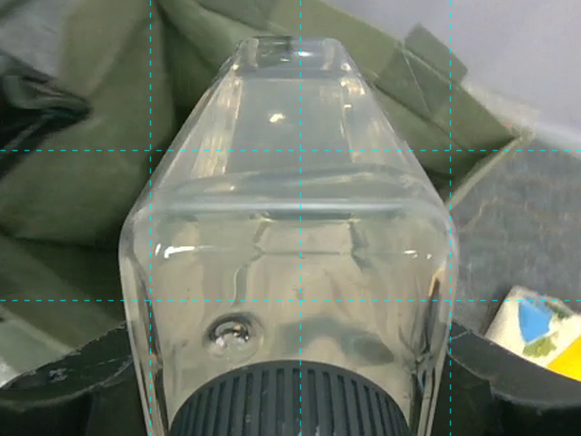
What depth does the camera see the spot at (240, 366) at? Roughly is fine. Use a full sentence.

Along the camera's viewing axis, the spot at (240, 366) is 3 inches out.

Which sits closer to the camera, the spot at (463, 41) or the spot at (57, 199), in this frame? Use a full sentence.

Comparing the spot at (463, 41) and the spot at (57, 199), the smaller distance from the camera belongs to the spot at (57, 199).

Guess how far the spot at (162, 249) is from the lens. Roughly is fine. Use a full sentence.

The depth of the spot at (162, 249) is 3 inches.

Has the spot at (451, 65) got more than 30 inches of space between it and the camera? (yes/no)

No.

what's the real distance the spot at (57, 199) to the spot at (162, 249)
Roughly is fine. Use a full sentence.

From the spot at (57, 199) to the spot at (162, 249) it is 12 inches.

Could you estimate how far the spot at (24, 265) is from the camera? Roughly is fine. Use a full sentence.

Seen from the camera, the spot at (24, 265) lies at a depth of 11 inches.

